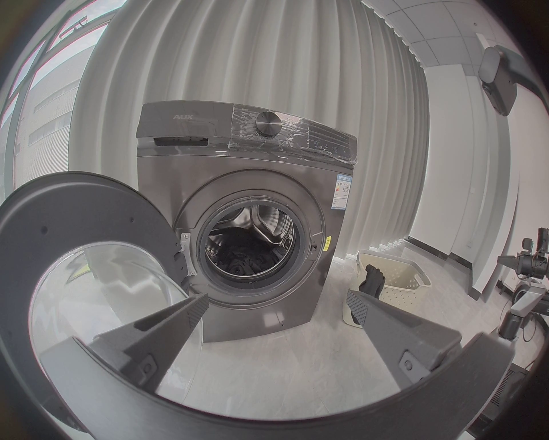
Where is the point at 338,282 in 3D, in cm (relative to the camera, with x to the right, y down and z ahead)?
(47.0, 45.8, 98.1)

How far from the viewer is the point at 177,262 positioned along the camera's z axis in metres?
0.29

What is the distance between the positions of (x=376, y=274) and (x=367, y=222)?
0.91 metres

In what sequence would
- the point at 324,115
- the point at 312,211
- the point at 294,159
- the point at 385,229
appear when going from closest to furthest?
1. the point at 294,159
2. the point at 312,211
3. the point at 324,115
4. the point at 385,229

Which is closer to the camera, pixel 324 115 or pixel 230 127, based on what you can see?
pixel 230 127

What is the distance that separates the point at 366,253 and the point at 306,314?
1.532ft

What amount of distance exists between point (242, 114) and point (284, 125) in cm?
10.0

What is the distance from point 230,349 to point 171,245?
0.54m

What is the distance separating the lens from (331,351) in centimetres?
50.6

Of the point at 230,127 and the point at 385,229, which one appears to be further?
the point at 385,229

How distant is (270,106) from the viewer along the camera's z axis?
65.8 centimetres

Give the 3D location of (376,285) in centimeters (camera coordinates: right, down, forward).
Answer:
(40.1, 25.8, 48.0)

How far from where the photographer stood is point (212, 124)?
0.26m

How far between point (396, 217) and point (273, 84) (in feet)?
5.93

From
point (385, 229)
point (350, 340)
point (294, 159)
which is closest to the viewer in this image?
point (294, 159)

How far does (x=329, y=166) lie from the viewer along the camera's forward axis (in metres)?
0.39

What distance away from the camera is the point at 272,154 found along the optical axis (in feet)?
1.08

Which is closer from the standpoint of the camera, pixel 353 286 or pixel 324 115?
pixel 353 286

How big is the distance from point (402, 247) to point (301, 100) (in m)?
2.16

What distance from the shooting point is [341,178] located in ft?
1.37

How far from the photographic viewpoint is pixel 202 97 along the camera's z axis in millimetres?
534

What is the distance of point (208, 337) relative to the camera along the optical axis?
1.560 ft

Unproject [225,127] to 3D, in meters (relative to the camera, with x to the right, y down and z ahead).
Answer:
(-0.103, -0.194, 0.274)
